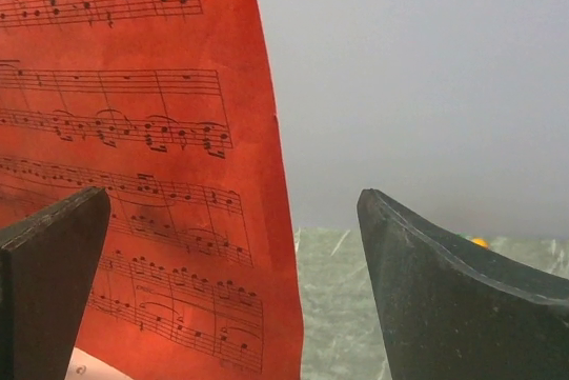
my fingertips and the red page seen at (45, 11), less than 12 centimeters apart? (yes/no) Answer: yes
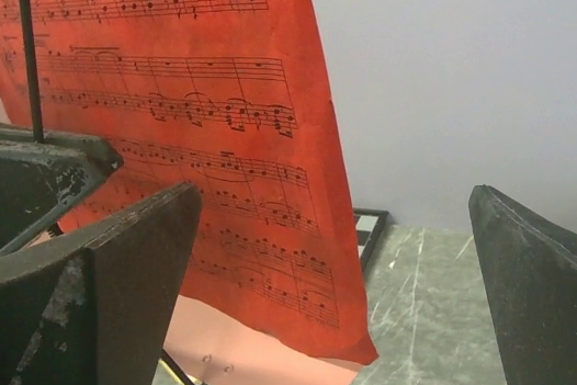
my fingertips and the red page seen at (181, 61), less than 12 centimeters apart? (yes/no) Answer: yes
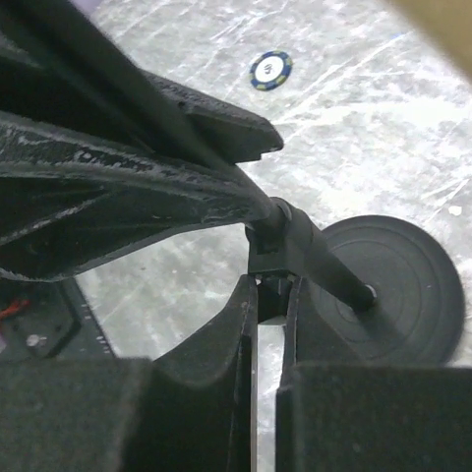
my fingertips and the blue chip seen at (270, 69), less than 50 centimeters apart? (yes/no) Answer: yes
